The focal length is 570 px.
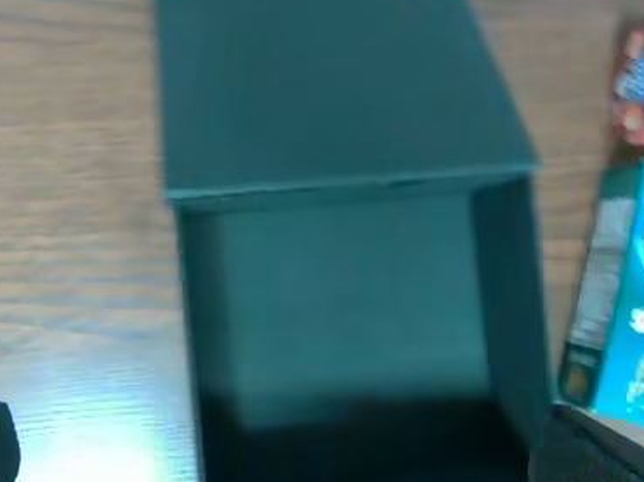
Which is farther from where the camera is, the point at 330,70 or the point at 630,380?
the point at 630,380

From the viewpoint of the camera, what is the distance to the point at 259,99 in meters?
0.31

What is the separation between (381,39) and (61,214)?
0.23 meters

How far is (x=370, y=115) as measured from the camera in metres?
0.31

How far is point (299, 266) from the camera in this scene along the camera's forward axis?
368 mm

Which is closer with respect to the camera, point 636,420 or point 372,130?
point 372,130

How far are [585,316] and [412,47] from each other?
0.21m

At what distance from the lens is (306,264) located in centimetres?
36.9

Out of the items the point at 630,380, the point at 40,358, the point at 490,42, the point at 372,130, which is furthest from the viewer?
the point at 490,42

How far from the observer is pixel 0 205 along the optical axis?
1.090 ft

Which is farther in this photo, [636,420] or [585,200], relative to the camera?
[585,200]

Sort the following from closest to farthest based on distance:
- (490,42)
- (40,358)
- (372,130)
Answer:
(372,130) → (40,358) → (490,42)

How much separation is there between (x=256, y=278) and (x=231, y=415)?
3.49 inches

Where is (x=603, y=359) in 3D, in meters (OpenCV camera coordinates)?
(0.173, 0.073, 0.365)

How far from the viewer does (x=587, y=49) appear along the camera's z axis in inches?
16.28

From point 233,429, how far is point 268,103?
20.4 centimetres

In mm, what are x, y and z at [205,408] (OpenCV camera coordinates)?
(-75, 107, 355)

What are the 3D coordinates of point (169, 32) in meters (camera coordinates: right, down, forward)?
(-0.092, -0.126, 0.329)

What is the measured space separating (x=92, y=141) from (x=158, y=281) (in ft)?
0.32

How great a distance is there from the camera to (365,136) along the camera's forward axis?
307mm

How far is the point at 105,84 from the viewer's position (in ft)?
1.14

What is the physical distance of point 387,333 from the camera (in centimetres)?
37.9

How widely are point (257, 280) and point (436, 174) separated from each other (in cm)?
13.3
